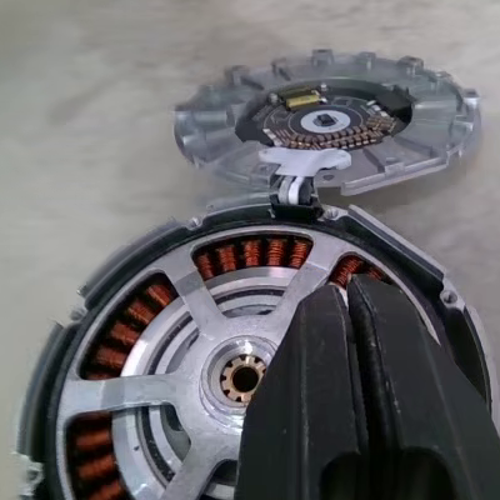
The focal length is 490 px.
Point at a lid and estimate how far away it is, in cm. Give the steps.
Pixel: (404, 120)
Edge pixels: (175, 112), (479, 130)
Size in pixels = √((479 - 175)² + (130 - 112)²) = 305 px
True size ≈ 10.3 cm
Distance = focal length · true size / size in pixels = 490 · 10.3 / 305 = 16.5 cm
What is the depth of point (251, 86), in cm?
18.5
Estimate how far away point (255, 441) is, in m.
0.064
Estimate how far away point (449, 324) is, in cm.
11.0
